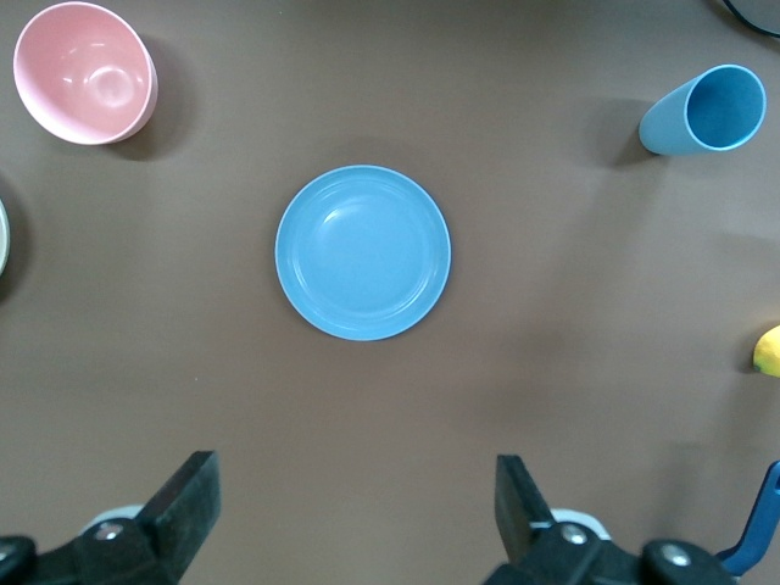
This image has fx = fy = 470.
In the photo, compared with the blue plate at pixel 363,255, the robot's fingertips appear lower.
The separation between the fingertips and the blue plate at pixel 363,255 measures 404 millimeters.
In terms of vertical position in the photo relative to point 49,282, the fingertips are further down.
